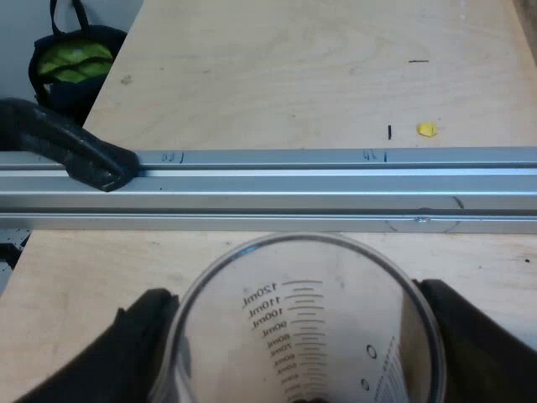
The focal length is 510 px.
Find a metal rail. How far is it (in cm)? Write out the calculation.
Pixel: (398, 189)
Opposite edges: (268, 150), (268, 229)
Apparent span = 229 − 150 = 79 px
Real span ≈ 3.9 cm
Depth = focal length × real span / apparent span = 510 × 3.9 / 79 = 25.2 cm
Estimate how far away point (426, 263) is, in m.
0.238
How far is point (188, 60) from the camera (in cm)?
35.4
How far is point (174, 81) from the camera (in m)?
0.340
